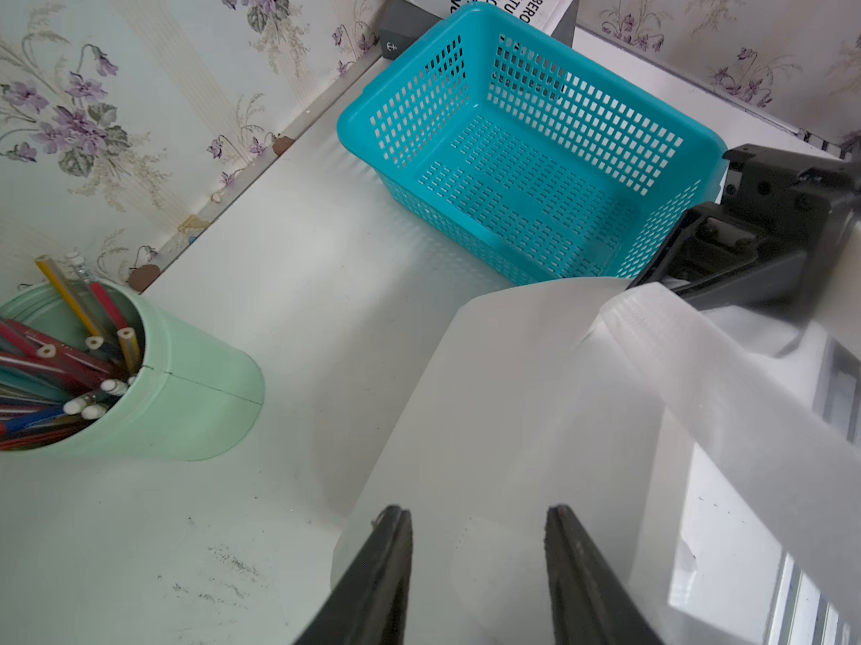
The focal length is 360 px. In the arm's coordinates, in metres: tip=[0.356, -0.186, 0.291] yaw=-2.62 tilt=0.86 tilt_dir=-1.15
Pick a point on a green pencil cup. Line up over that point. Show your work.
Green pencil cup: pixel (184, 389)
Where the gripper would land: (449, 489)
Gap right in the image ≈ -0.191 m
Gap up in the image ≈ 0.066 m
Image right, in the arm's axes = (cos(yaw), sin(yaw)) = (cos(-2.62), sin(-2.62)) = (-0.867, -0.498)
Image up, in the arm's axes = (-sin(yaw), cos(yaw)) = (0.498, -0.867)
Move = gap right × image right + gap up × image up = -0.191 × (-0.867, -0.498) + 0.066 × (0.498, -0.867) = (0.198, 0.038) m
Target = tip + move = (0.356, -0.186) + (0.198, 0.038) = (0.554, -0.148) m
Distance to move = √(0.198² + 0.038²) = 0.202 m
Lined up already (within 0.02 m)? 0.202 ≥ 0.02, so no
